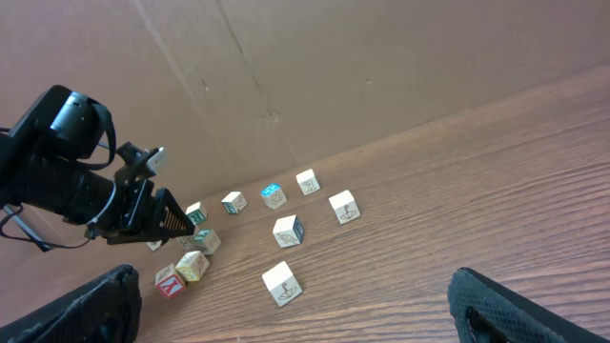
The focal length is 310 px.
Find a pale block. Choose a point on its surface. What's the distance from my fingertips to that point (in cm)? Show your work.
Where the fingertips would meet: pixel (301, 284), depth ≈ 9.5 cm
Pale block: pixel (282, 286), depth ≈ 33.2 cm
Ahead = object depth - fingertip depth = 33.2 - 9.5 = 23.7 cm
Right of the fingertips ≈ -2.1 cm
Down from the fingertips ≈ 9.0 cm
Total distance = √(ahead² + right² + down²) = √(23.7² + (-2.1)² + 9.0²) = 25.4 cm
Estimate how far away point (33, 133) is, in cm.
30.7
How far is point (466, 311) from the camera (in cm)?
8.6
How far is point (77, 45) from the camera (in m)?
0.600
